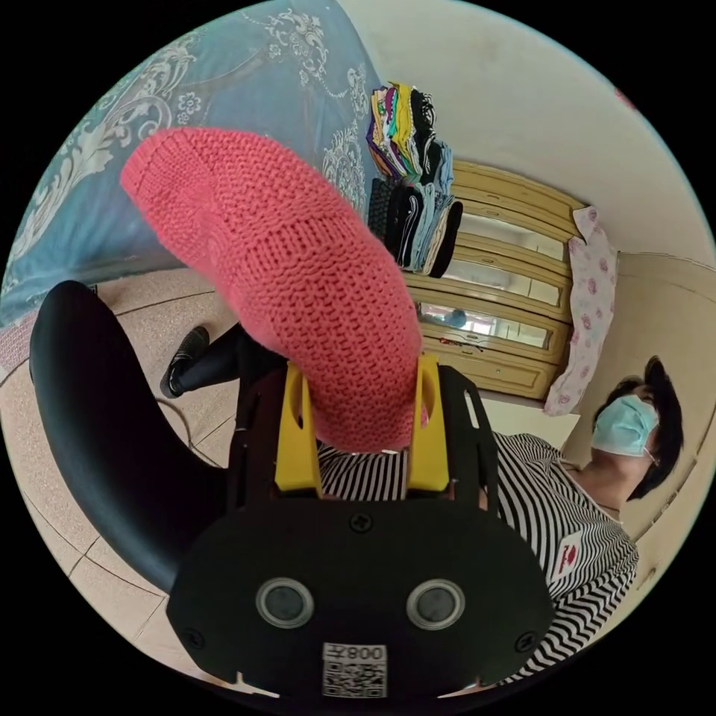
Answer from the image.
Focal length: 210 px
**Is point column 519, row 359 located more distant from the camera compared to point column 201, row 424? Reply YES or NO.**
YES.

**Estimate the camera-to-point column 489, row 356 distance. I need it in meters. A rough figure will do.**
The estimated depth of point column 489, row 356 from the camera is 1.7 meters.

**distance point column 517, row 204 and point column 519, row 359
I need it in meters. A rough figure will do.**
Point column 517, row 204 and point column 519, row 359 are 1.3 meters apart.

